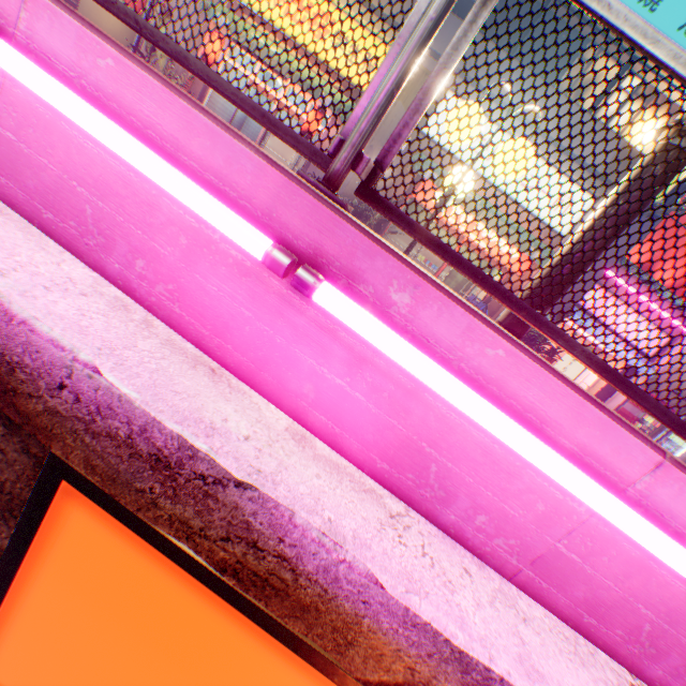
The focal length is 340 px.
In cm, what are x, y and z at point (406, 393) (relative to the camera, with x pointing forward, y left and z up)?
(142, -26, -21)

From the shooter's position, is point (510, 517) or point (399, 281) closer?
point (399, 281)

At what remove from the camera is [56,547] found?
4.48 ft

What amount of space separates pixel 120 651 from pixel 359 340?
5.45 ft

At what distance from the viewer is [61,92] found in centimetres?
117

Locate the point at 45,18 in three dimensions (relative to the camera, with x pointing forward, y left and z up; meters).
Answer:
(1.32, 1.15, 1.25)

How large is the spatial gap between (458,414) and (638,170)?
182cm

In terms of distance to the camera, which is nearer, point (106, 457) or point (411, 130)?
point (106, 457)

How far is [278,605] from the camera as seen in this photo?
1.14 m

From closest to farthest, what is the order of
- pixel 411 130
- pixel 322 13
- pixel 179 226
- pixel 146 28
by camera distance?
pixel 179 226
pixel 411 130
pixel 146 28
pixel 322 13

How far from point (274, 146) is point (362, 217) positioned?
6.70 m

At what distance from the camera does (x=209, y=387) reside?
127 centimetres

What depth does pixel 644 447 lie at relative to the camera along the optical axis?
51.0 inches

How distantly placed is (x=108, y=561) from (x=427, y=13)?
96.5 inches

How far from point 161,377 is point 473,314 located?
1.14 m

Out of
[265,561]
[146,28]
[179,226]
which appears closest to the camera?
[265,561]

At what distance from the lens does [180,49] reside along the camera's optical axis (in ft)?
5.65

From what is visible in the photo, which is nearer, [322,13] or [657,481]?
[657,481]

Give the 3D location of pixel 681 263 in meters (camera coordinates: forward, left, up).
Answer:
(11.29, -11.13, 2.63)

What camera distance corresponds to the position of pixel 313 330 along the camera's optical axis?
4.69ft

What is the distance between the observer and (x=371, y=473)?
5.08 feet

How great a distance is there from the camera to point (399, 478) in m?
1.53

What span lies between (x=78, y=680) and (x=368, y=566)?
1.63 metres
